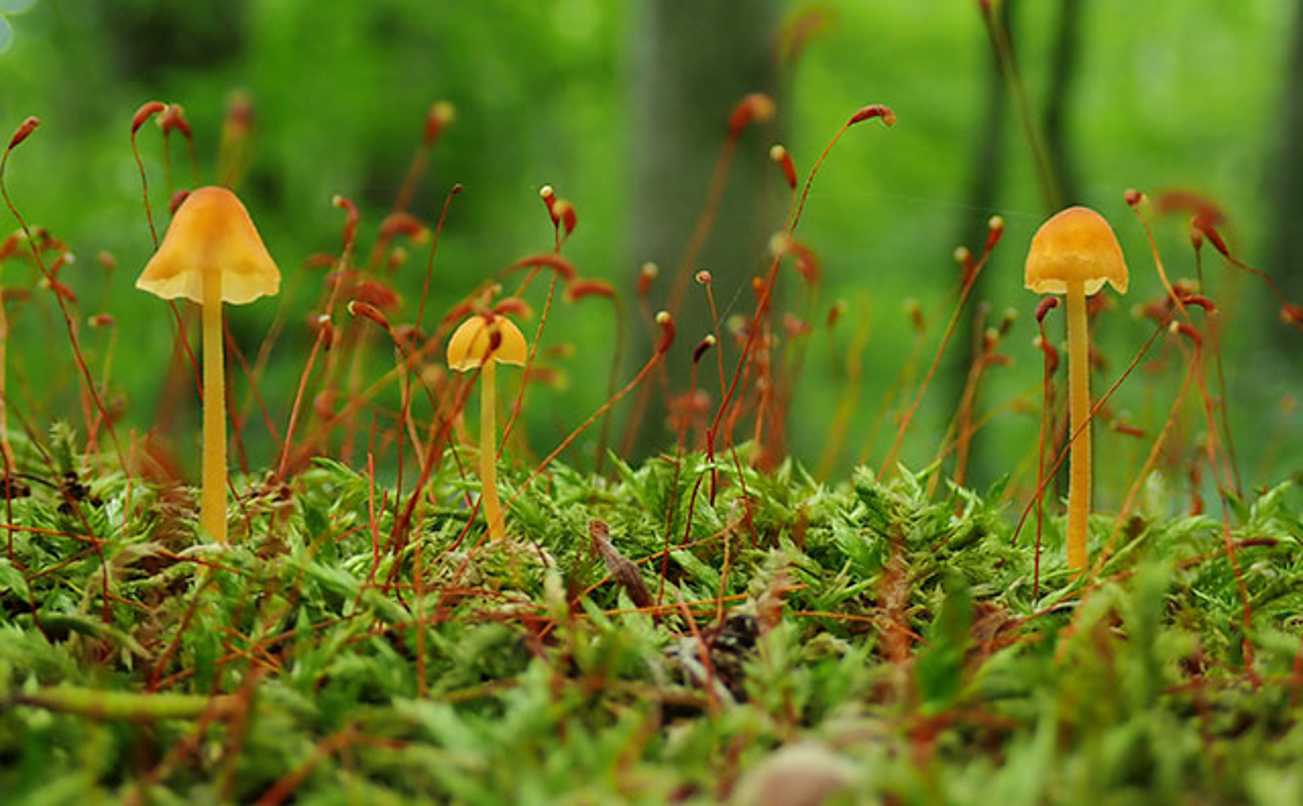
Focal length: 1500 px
The physical length of the small yellow mushroom at x=210, y=281 comes to roughly 3.1 centimetres.
The distance between the camera and the mushroom stem at x=1078, y=426 comes out to 14.1 centimetres.
The small yellow mushroom at x=210, y=281 measures 1.2 centimetres across.
The longest side of the orange mushroom at x=1075, y=277 is approximately 3.3 centimetres.
